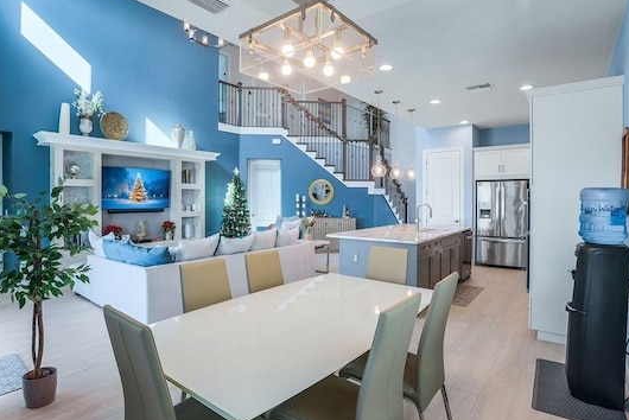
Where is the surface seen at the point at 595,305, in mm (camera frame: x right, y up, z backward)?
(1879, -640, -2533)

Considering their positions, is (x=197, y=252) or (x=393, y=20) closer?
(x=393, y=20)

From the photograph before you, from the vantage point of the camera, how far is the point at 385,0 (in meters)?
2.91

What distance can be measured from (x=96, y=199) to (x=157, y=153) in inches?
55.5

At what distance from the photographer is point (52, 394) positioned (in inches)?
95.0

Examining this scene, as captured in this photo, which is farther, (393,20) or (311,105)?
(311,105)

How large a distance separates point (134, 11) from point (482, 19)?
6.72 meters

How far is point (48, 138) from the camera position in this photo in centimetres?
546

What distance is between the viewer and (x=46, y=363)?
297 centimetres

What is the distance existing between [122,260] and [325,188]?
19.1ft

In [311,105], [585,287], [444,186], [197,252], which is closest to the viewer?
[585,287]

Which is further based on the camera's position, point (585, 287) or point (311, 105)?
point (311, 105)

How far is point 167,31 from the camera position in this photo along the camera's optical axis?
24.9 feet

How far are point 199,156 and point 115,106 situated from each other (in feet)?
6.03

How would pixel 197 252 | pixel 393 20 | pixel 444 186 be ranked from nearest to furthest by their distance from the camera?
pixel 393 20 → pixel 197 252 → pixel 444 186

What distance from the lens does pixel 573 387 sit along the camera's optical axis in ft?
8.66

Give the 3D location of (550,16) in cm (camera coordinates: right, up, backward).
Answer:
(198, 164, -313)

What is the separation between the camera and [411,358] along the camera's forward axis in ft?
7.42

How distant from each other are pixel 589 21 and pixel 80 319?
19.3 feet

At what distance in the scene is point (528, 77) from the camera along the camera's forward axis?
184 inches

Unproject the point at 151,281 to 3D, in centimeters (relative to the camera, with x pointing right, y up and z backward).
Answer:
(-166, -73, -363)

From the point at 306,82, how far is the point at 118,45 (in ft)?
16.6

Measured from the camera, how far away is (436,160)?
314 inches
